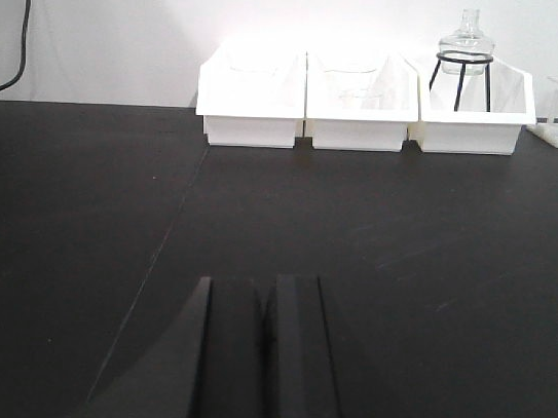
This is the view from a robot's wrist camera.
Prompt: Identify the one closer to the camera: the spot at pixel [363, 106] or the spot at pixel [126, 375].
Response: The spot at pixel [126, 375].

Prompt: How far away does the spot at pixel [430, 108] sit from the point where this was shot (centimetres)? Round it.
Response: ~70 cm.

Prompt: How much is the distance from the spot at pixel [197, 314] to the spot at pixel [363, 106] (centimetres)? Round it.
Response: ~82 cm.

Prompt: From the camera, how far is the spot at pixel [220, 352] (centimetres)? Round it.
Response: ~9 cm.

Prompt: Tell me the distance from the viewpoint to the spot at pixel [98, 123]. Give it in centimetres. Round it.
Response: ~82 cm.

Prompt: The spot at pixel [197, 314] vs the spot at pixel [147, 162], which is nearer the lens?
Response: The spot at pixel [197, 314].

Prompt: What distance is there between the spot at pixel [220, 352] and the spot at pixel [147, 162] (centimetres)? Round it.
Response: ~62 cm.

